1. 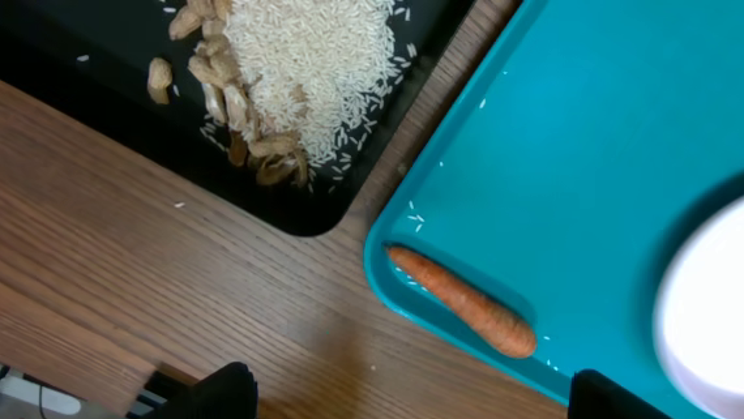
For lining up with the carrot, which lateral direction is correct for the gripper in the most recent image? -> right
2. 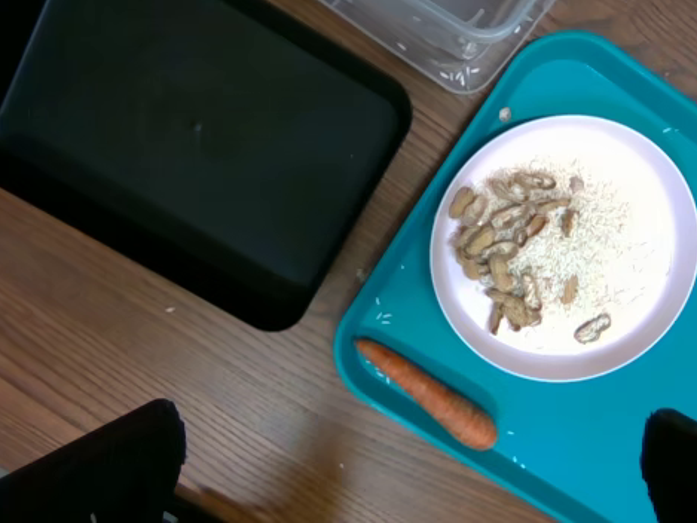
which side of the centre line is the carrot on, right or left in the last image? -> right
